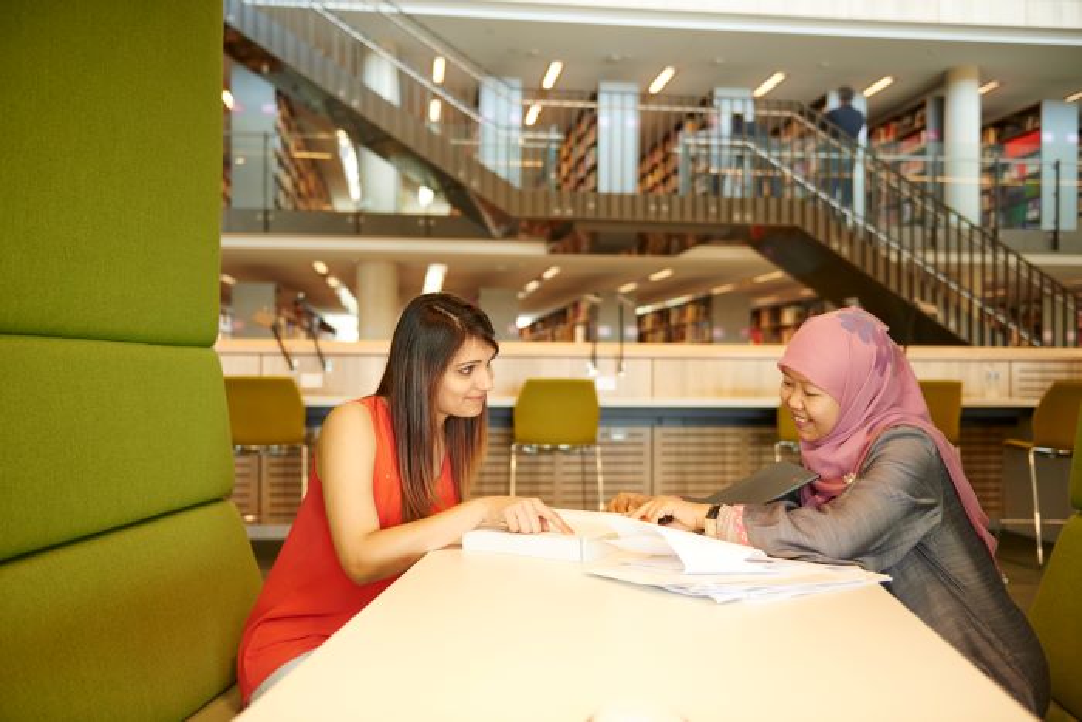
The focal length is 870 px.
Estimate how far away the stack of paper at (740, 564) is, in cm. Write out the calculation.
Opposite edges: (589, 570), (890, 579)
Actual size ~ 37.9 cm
Size in pixels = sqrt((890 - 589)**2 + (579 - 570)**2) = 301 px
Distance = focal length * actual size / size in pixels = 870 * 37.9 / 301 = 109.5 cm
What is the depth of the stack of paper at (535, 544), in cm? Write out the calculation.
Opposite edges: (462, 537), (609, 552)
Actual size ~ 21.5 cm
Size in pixels = sqrt((609 - 462)**2 + (552 - 537)**2) = 148 px
Distance = focal length * actual size / size in pixels = 870 * 21.5 / 148 = 126.4 cm
